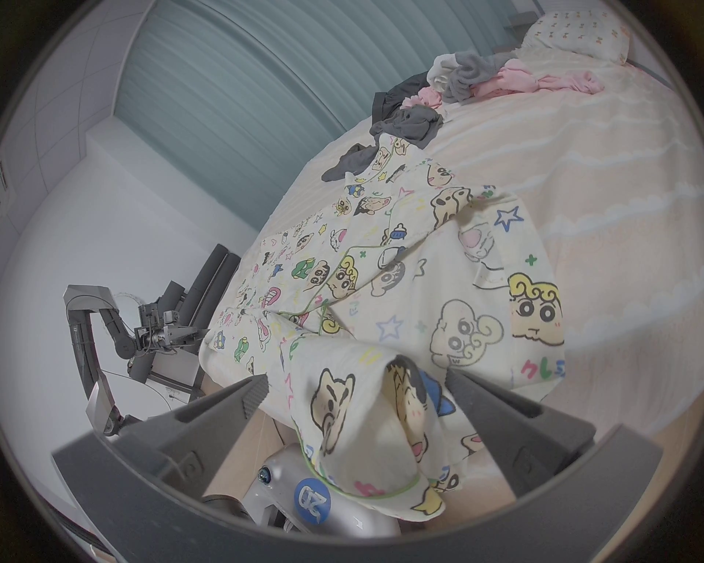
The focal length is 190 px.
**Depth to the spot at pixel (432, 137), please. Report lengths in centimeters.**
Its depth is about 28.0 cm.

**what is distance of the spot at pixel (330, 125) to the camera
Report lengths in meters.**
1.239 m, roughly.

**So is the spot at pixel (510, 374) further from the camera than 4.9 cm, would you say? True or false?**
true

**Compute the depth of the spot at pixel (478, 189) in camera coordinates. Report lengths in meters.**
The depth is 0.127 m.

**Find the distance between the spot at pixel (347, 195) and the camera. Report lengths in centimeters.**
Looks like 32.5 cm.

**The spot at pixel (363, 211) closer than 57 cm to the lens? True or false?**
true

